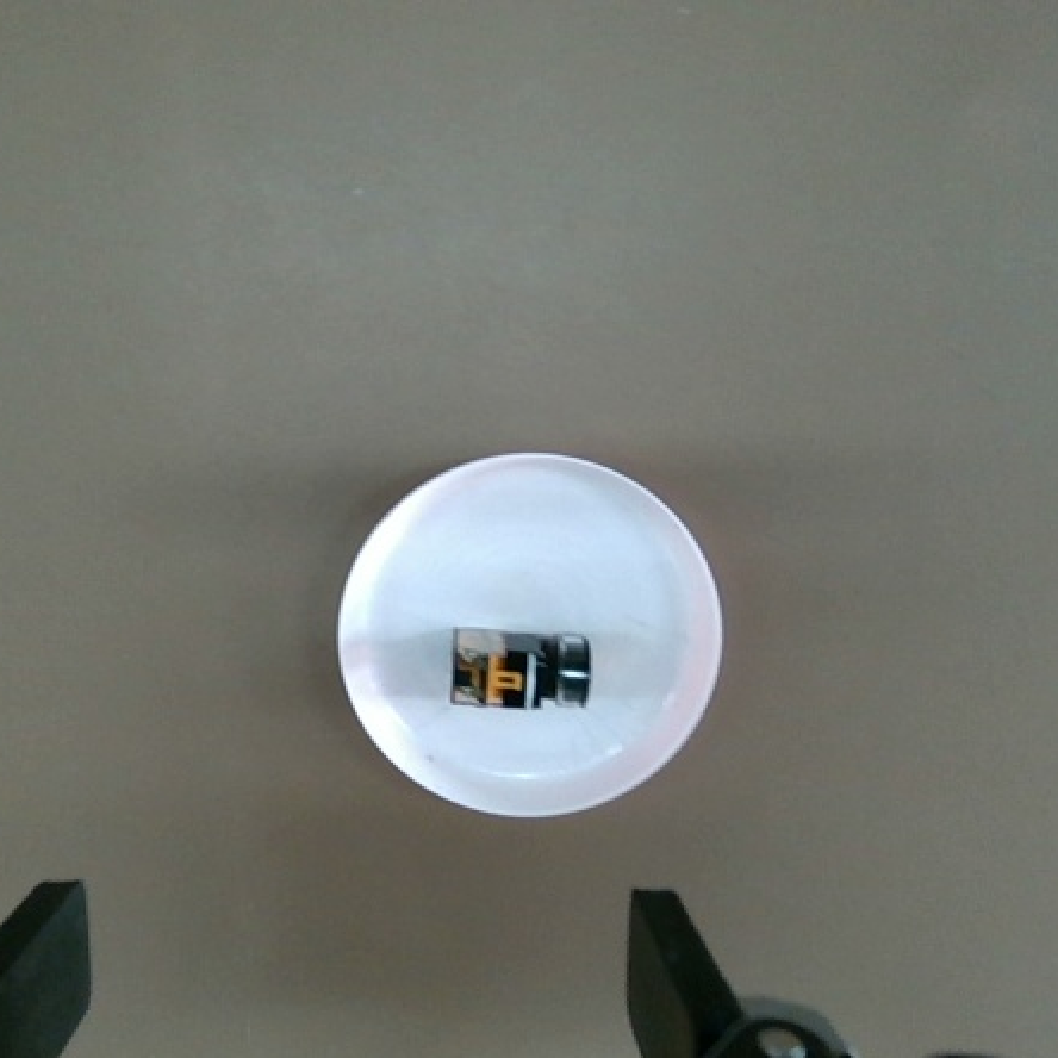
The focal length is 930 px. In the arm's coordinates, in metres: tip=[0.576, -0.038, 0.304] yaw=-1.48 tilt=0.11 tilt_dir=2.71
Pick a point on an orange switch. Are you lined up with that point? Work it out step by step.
Orange switch: at (520, 670)
Where the gripper would land: (433, 568)
Gap right in the picture ≈ 0.041 m
Gap up in the picture ≈ -0.043 m
Picture right, in the arm's axes = (cos(yaw), sin(yaw)) = (cos(-1.48), sin(-1.48)) = (0.091, -0.996)
Picture up, in the arm's axes = (-sin(yaw), cos(yaw)) = (0.996, 0.091)
Move = gap right * picture right + gap up * picture up = 0.041 * (0.091, -0.996) + (-0.043) * (0.996, 0.091) = (-0.039, -0.045) m
Goal = tip + move = (0.576, -0.038) + (-0.039, -0.045) = (0.537, -0.083) m
Length of the move = sqrt((-0.039)^2 + (-0.045)^2) = 0.060 m
Lined up (within 0.02 m)? 0.060 >= 0.02, so no
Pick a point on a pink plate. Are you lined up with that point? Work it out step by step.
Pink plate: at (401, 706)
Where the gripper would land: (433, 568)
Gap right in the picture ≈ -0.018 m
Gap up in the picture ≈ -0.073 m
Picture right, in the arm's axes = (cos(yaw), sin(yaw)) = (cos(-1.48), sin(-1.48)) = (0.091, -0.996)
Picture up, in the arm's axes = (-sin(yaw), cos(yaw)) = (0.996, 0.091)
Move = gap right * picture right + gap up * picture up = -0.018 * (0.091, -0.996) + (-0.073) * (0.996, 0.091) = (-0.074, 0.011) m
Goal = tip + move = (0.576, -0.038) + (-0.074, 0.011) = (0.502, -0.027) m
Length of the move = sqrt((-0.074)^2 + 0.011^2) = 0.075 m
Lined up (within 0.02 m)? 0.075 >= 0.02, so no
